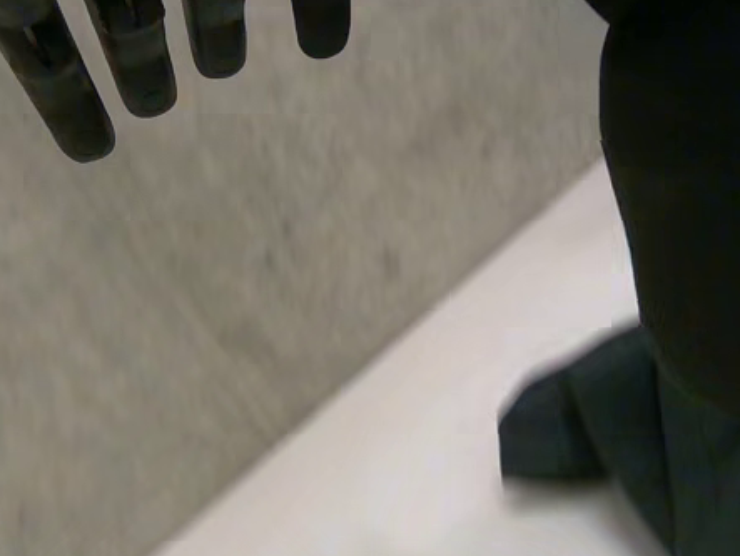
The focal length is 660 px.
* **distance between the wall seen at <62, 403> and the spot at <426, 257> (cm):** 40.0
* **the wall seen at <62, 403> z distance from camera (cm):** 54.0
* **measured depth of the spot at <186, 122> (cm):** 62.4
